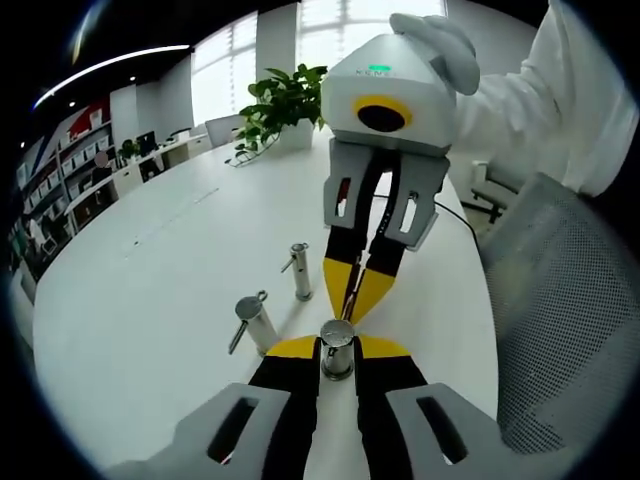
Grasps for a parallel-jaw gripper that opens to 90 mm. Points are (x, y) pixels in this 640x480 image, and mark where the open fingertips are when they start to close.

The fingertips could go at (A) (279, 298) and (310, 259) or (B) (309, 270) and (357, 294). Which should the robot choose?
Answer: A

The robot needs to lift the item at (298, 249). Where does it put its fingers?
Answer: [[281, 262], [322, 286]]

